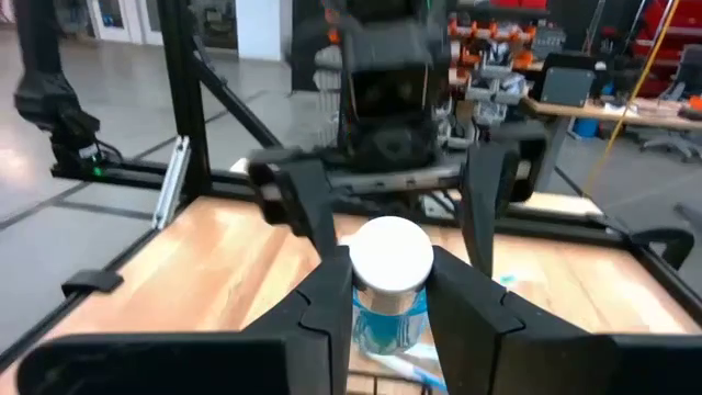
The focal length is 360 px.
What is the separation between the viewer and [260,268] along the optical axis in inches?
17.95

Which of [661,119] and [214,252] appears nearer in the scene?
[214,252]

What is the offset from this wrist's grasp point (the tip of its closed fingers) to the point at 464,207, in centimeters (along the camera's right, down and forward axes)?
(5.0, -1.3, 8.4)

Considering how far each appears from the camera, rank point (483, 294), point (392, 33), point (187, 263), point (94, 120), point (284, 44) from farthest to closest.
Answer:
point (284, 44) > point (94, 120) > point (187, 263) > point (392, 33) > point (483, 294)

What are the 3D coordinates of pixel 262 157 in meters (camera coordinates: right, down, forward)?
(-0.058, -0.026, 0.224)

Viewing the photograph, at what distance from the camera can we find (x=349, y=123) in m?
0.223

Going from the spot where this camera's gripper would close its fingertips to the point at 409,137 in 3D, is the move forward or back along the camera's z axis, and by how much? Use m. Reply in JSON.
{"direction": "forward", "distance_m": 0.112}

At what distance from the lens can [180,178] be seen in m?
0.553

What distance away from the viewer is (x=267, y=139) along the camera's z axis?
0.550m

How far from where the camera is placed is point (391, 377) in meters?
0.332

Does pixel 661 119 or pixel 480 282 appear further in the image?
pixel 661 119

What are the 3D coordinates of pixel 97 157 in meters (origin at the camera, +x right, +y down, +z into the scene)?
(-0.468, -0.075, 0.637)

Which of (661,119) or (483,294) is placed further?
(661,119)

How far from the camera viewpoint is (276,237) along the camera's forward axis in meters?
0.516

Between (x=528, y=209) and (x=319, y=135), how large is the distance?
2.490m

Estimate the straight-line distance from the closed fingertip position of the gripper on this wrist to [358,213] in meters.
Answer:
0.471

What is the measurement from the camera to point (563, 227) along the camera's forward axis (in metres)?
0.571

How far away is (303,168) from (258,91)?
13.469 feet

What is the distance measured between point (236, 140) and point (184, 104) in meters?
2.594

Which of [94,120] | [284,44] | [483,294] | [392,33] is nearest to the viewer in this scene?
[483,294]

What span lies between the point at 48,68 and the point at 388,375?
66.7 centimetres

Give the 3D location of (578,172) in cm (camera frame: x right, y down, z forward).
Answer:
(191.2, -21.9, 297.9)

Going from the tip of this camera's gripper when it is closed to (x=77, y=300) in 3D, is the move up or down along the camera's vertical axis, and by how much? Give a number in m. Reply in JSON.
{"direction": "down", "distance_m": 0.094}

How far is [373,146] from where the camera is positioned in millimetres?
222

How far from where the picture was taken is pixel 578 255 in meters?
0.531

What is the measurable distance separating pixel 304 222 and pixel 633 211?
9.935 feet

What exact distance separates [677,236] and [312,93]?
13.096 ft
